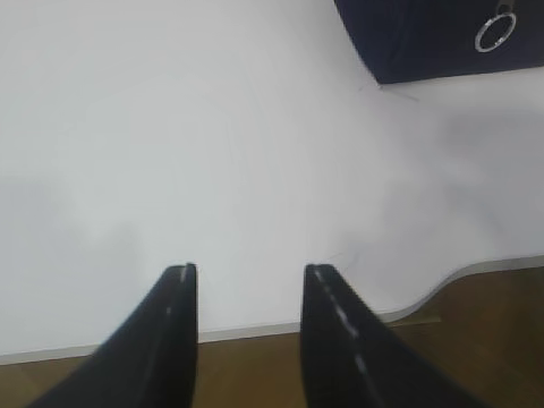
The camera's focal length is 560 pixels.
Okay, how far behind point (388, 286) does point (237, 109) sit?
5.0 cm

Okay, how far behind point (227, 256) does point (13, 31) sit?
7.4 cm

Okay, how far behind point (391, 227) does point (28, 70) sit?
5.1 cm

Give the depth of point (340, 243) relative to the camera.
30.2 cm

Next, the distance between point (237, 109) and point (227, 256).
9.7 cm

